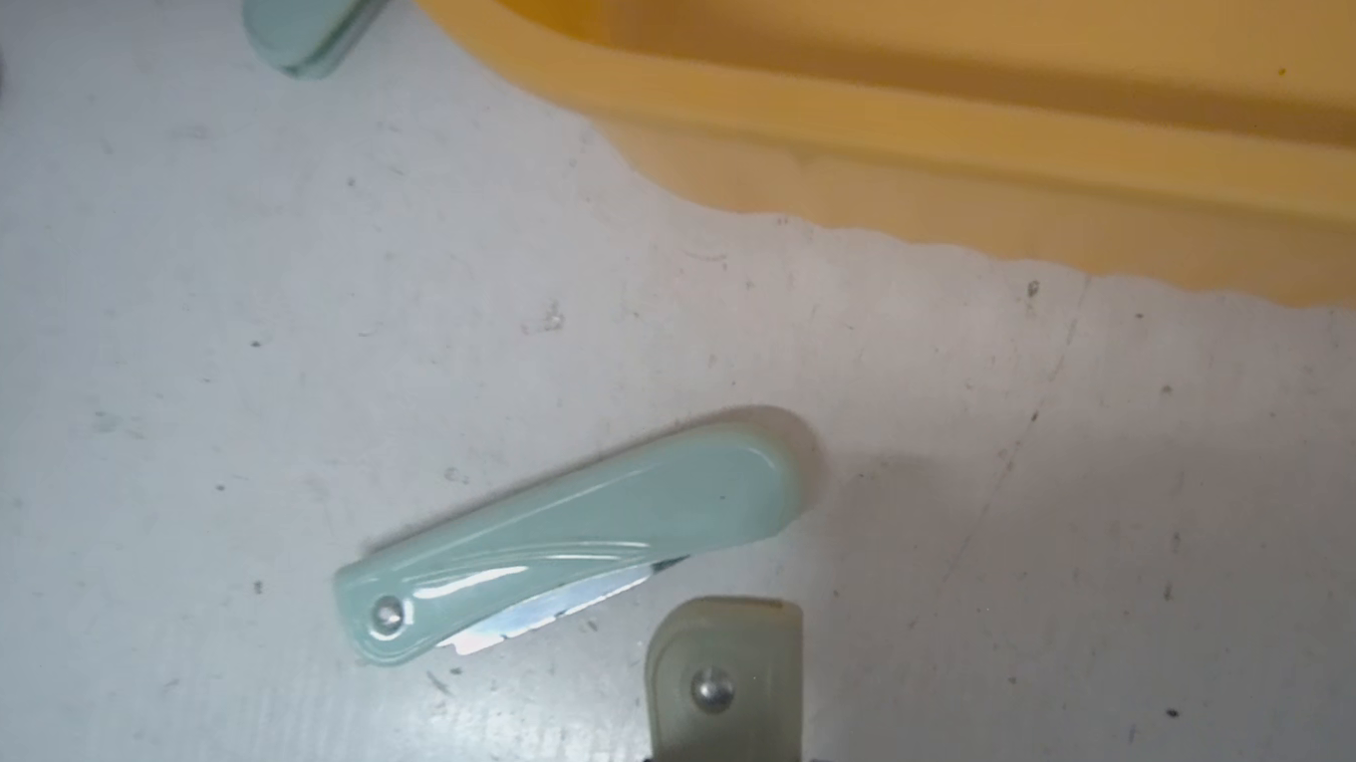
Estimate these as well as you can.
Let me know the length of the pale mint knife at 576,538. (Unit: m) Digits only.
0.099
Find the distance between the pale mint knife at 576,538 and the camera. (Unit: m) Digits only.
0.128
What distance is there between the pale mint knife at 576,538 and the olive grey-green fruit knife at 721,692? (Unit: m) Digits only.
0.052
